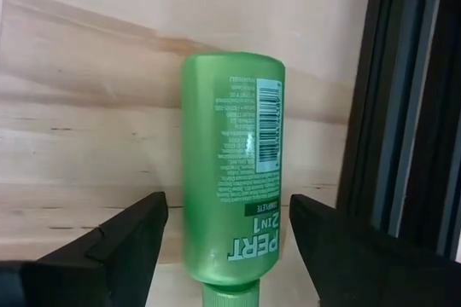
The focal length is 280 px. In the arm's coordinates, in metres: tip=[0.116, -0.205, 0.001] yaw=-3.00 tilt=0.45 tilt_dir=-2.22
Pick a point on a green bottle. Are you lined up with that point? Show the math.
Green bottle: pixel (234, 170)
Where the gripper would land: (227, 204)
Offset right in the image ≈ -0.004 m
Offset up in the image ≈ 0.015 m
Image right, in the arm's axes = (cos(yaw), sin(yaw)) = (cos(-3.00), sin(-3.00)) = (-0.990, -0.141)
Image up, in the arm's axes = (-sin(yaw), cos(yaw)) = (0.141, -0.990)
Move = offset right × image right + offset up × image up = -0.004 × (-0.990, -0.141) + 0.015 × (0.141, -0.990) = (0.006, -0.014) m
Goal = tip + move = (0.116, -0.205) + (0.006, -0.014) = (0.122, -0.219) m
Length of the move = √(0.006² + (-0.014)²) = 0.015 m
Lined up (within 0.02 m)? 0.015 < 0.02, so yes
